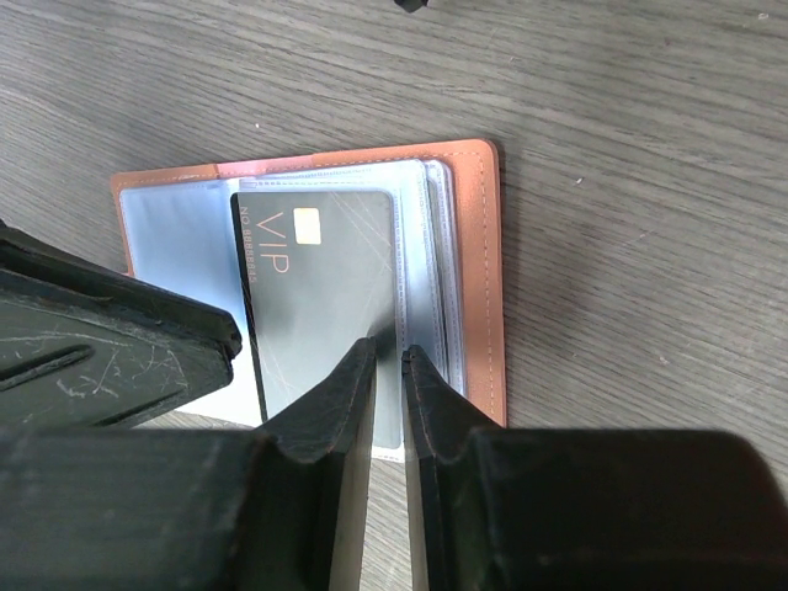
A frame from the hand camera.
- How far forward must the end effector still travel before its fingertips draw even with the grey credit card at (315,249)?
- approx. 2.2 cm
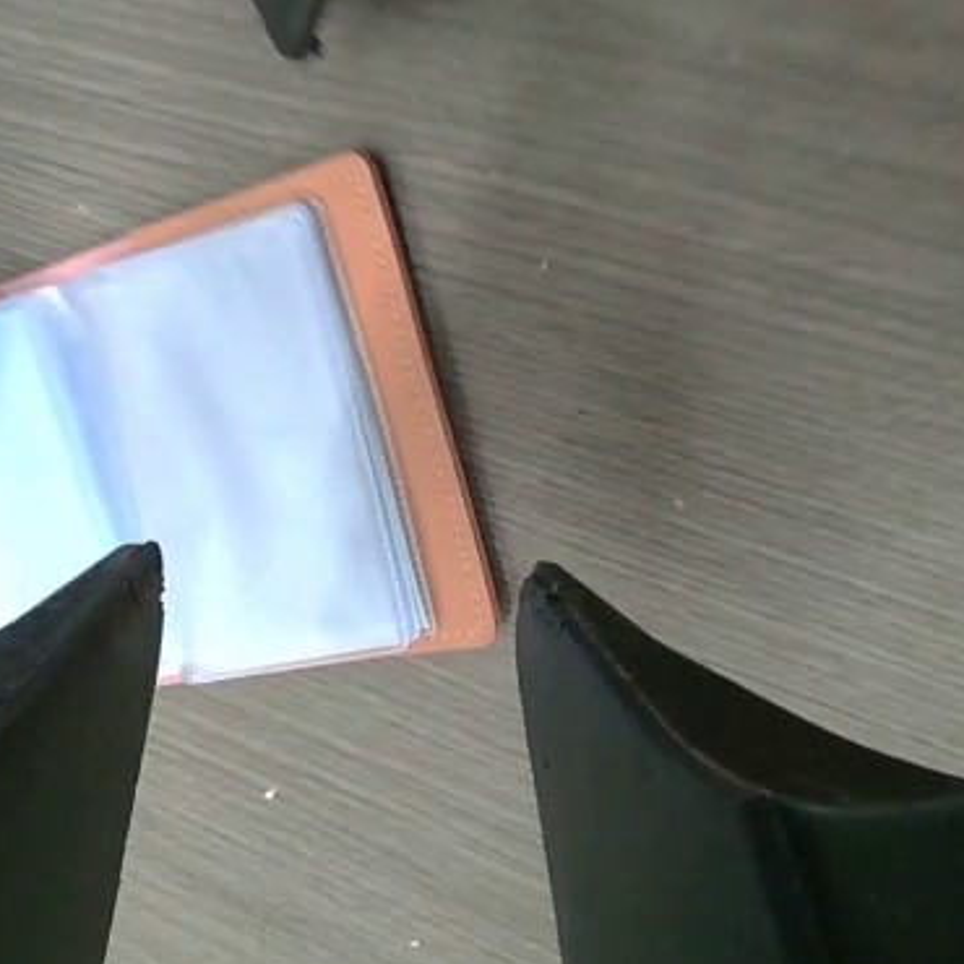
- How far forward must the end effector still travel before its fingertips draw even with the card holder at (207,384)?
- approx. 6.9 cm
